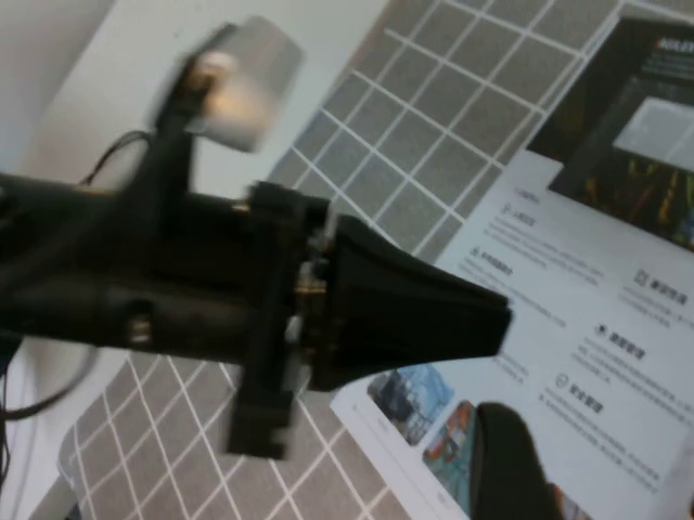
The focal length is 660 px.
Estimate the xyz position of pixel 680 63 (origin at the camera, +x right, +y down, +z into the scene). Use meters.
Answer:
(0.168, -0.106, 0.332)

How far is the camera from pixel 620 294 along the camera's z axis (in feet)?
0.975

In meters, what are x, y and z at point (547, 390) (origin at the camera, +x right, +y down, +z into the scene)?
(0.092, 0.053, 0.302)

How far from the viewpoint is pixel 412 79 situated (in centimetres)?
48.2

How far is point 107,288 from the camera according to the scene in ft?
0.626

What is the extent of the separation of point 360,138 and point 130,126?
0.303m

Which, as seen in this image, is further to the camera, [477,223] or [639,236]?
[477,223]

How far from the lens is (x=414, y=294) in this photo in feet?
0.668

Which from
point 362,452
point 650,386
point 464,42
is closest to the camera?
point 650,386

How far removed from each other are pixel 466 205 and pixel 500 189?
26mm

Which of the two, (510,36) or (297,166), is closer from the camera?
(510,36)

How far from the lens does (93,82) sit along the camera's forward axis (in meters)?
0.684

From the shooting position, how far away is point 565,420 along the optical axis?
0.292m

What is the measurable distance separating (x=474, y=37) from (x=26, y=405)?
1.796 feet

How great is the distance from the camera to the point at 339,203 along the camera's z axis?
48.3 cm

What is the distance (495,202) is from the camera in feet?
1.241

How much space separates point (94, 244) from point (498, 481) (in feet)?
0.473
